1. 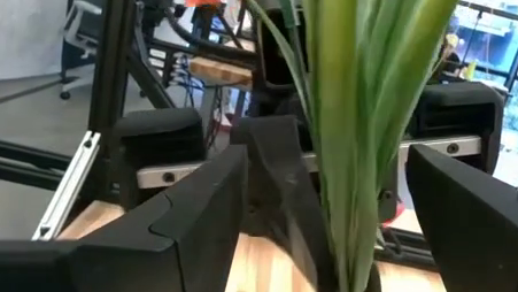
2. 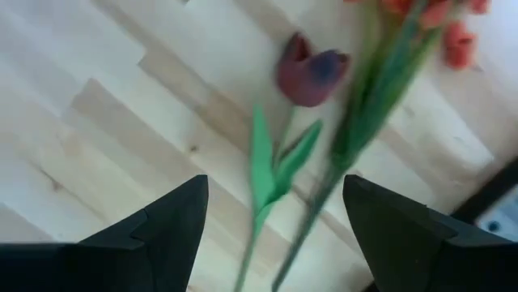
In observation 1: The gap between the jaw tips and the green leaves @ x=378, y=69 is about 1.2 in.
